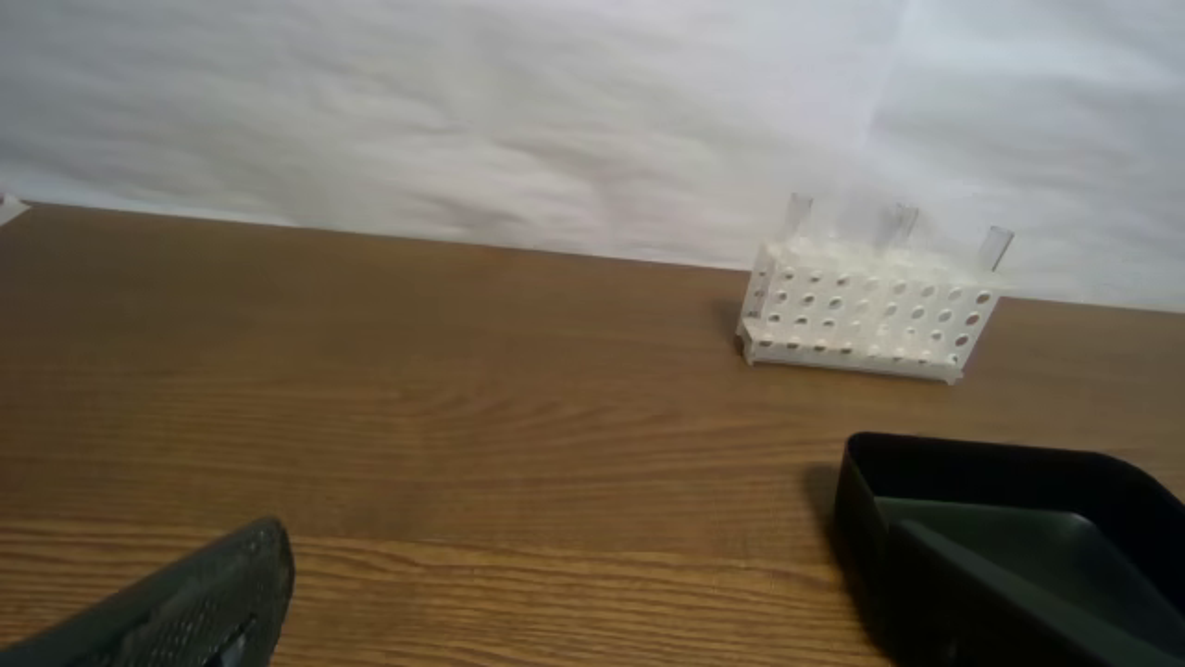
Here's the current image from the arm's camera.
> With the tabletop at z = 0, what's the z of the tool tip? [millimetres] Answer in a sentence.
The tips are 172mm up.
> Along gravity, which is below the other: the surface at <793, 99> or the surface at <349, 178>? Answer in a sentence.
The surface at <349, 178> is lower.
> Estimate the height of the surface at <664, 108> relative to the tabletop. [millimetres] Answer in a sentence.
Its height is 154mm.
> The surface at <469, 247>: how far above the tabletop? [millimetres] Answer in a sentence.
Its height is 0mm.
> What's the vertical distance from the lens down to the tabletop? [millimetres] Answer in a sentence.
It's 252mm up.
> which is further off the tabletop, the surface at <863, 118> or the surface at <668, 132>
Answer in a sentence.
It's the surface at <863, 118>.
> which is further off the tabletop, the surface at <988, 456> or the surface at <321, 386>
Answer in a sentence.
It's the surface at <988, 456>.
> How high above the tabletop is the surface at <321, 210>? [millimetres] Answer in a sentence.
Its height is 18mm.
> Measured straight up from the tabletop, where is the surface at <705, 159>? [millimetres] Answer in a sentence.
Its height is 111mm.
